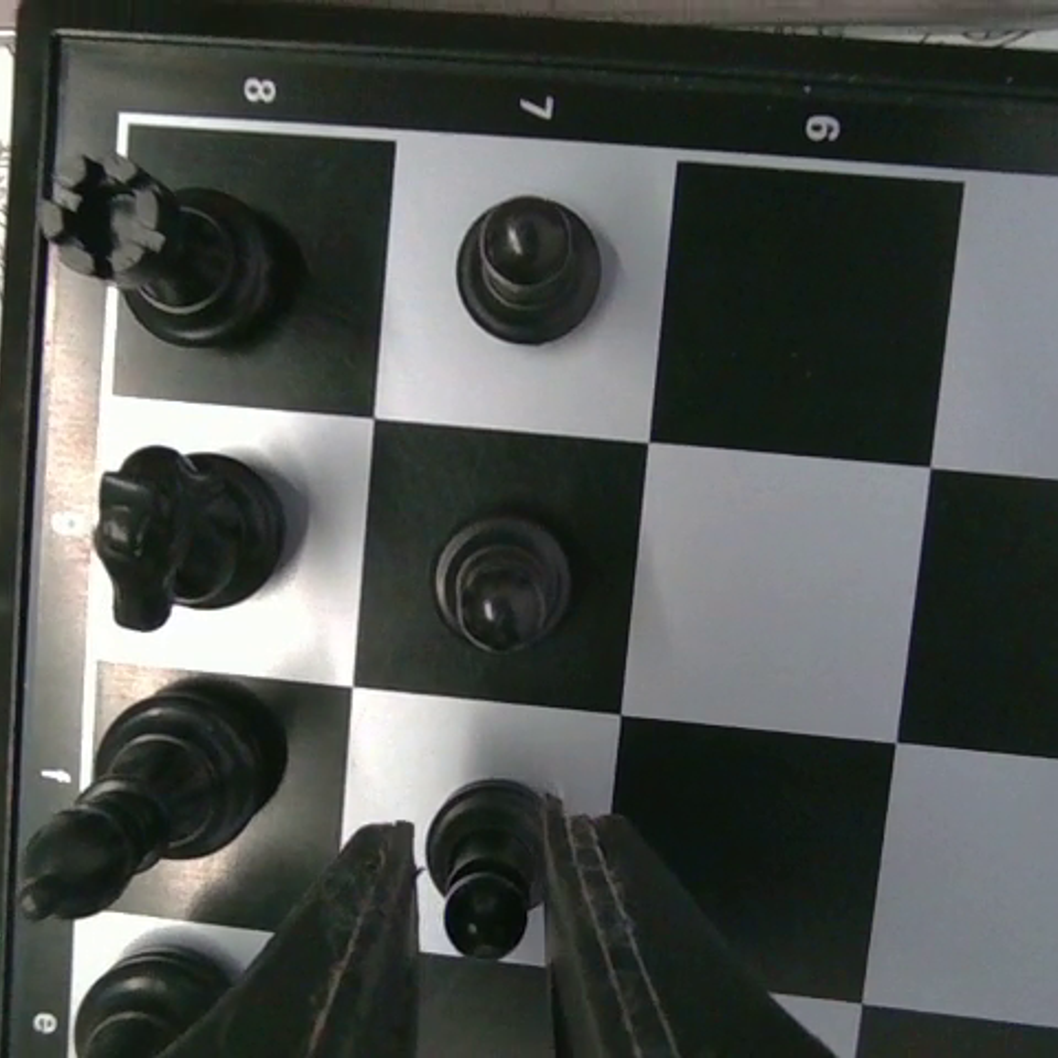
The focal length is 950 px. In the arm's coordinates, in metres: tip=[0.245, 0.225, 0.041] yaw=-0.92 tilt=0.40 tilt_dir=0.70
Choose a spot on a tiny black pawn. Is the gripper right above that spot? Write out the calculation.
Tiny black pawn: pixel (479, 838)
Where the gripper would land: (500, 861)
Error right in the picture ≈ -0.003 m
Error up in the picture ≈ 0.000 m
Picture right, in the arm's axes = (cos(yaw), sin(yaw)) = (cos(-0.92), sin(-0.92)) = (0.606, -0.796)
Picture up, in the arm's axes = (-sin(yaw), cos(yaw)) = (0.796, 0.606)
Move = error right × picture right + error up × picture up = -0.003 × (0.606, -0.796) + 0.000 × (0.796, 0.606) = (-0.002, 0.002) m
Goal = tip + move = (0.245, 0.225) + (-0.002, 0.002) = (0.243, 0.227) m
Length of the move = √((-0.002)² + 0.002²) = 0.003 m
Lined up (within 0.02 m)? 0.003 < 0.02, so yes
